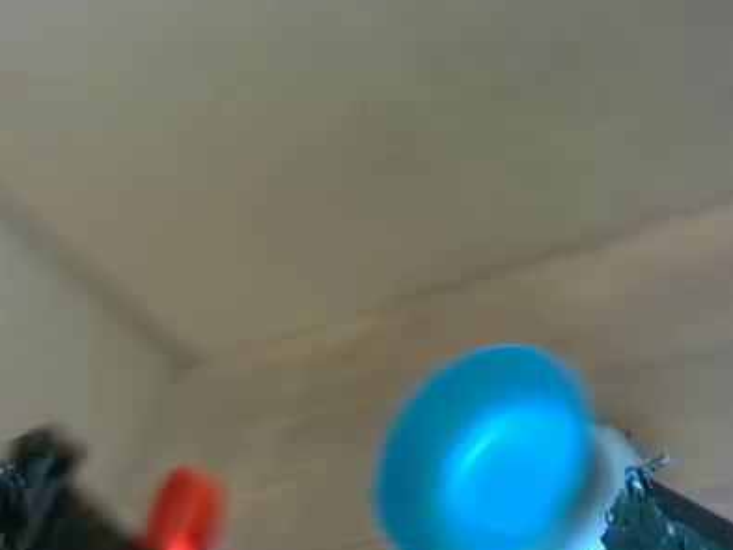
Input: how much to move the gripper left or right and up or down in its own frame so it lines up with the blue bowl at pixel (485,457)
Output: right 127 mm; down 251 mm
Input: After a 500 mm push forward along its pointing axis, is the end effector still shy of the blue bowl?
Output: no
